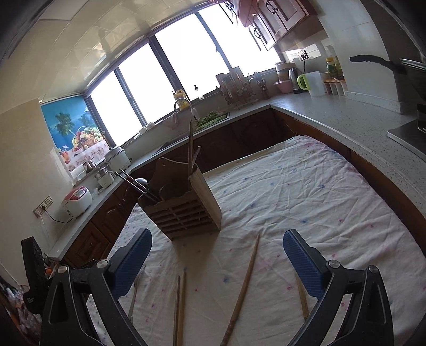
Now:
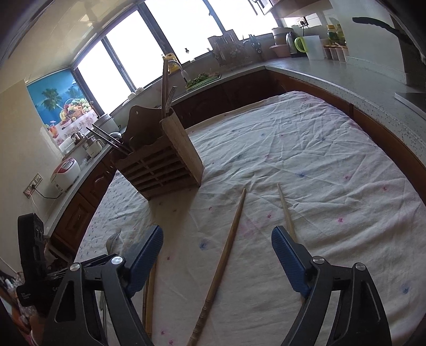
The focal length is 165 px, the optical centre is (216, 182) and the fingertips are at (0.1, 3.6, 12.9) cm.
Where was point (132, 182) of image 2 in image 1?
[158, 225]
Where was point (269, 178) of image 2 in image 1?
[278, 225]
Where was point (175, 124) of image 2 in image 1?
[199, 179]
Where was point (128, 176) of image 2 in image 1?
[156, 219]
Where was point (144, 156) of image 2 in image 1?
[172, 205]
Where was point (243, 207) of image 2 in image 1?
[258, 249]
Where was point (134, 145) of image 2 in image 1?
[163, 195]
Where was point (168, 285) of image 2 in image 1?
[197, 311]
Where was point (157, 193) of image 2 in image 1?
[180, 235]
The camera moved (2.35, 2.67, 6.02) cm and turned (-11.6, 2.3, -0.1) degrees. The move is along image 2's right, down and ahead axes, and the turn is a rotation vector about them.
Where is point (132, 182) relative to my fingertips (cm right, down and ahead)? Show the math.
Same point in image 1: (158, 225)
Lens distortion: too large to triangulate
Depth ≈ 31.7 cm
Right of the camera ≈ -17.9 cm
Down from the camera ≈ 0.0 cm
Offset = (right, down, depth) - fingertips = (-17.9, 0.0, 31.7) - (0.1, 3.6, 12.9) = (-18.0, -3.6, 18.8) cm
Would the fingertips close on that exact spot? no
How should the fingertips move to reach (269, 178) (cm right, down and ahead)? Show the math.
Same point in image 1: (278, 225)
Lens distortion: too large to triangulate
Depth ≈ 24.5 cm
Right of the camera ≈ 8.1 cm
Down from the camera ≈ -0.7 cm
Offset = (right, down, depth) - fingertips = (8.1, -0.7, 24.5) - (0.1, 3.6, 12.9) = (8.0, -4.3, 11.6) cm
Would the fingertips close on that exact spot? no
